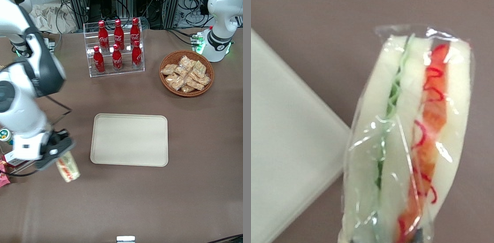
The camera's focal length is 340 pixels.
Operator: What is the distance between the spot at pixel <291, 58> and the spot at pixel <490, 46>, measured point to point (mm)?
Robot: 270 millimetres
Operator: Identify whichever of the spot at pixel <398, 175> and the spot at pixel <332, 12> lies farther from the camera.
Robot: The spot at pixel <332, 12>
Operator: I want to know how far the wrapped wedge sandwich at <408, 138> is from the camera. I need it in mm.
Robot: 133 millimetres
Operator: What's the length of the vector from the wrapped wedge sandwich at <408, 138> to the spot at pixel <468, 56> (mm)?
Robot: 51 millimetres
